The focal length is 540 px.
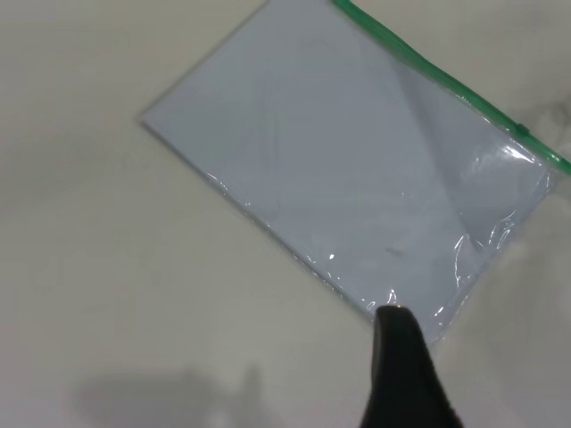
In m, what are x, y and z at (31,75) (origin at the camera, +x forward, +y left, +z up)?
(0.471, 0.221, 0.124)

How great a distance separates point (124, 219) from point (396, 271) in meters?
0.234

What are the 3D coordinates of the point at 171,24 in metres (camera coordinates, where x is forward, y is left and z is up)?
(0.506, 0.110, 0.181)

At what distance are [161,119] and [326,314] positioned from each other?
0.221 metres

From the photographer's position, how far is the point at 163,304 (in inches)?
17.20

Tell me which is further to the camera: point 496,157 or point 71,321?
point 496,157

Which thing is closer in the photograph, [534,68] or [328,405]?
[328,405]

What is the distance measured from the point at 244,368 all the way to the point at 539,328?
10.21 inches

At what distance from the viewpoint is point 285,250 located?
0.468m

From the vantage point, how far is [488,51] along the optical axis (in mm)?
550

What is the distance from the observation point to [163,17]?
1.662 feet

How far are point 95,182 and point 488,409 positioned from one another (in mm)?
376

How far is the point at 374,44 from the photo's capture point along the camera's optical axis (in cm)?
53.1

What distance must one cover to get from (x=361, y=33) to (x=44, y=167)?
31.4cm

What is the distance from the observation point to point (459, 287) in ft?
1.569

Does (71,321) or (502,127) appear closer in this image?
(71,321)

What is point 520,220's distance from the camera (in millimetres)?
503

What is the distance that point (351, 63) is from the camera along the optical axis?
522 mm

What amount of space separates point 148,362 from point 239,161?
182 millimetres

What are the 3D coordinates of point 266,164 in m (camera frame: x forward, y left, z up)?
(0.482, 0.022, 0.050)

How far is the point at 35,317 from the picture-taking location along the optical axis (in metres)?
0.418
